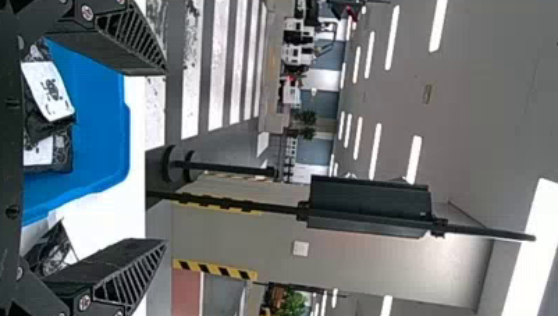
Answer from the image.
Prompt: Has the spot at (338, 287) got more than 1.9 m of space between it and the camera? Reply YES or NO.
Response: YES

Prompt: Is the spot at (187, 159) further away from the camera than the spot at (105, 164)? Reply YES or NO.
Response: YES

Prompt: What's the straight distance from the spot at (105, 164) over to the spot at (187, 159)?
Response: 2.54 m

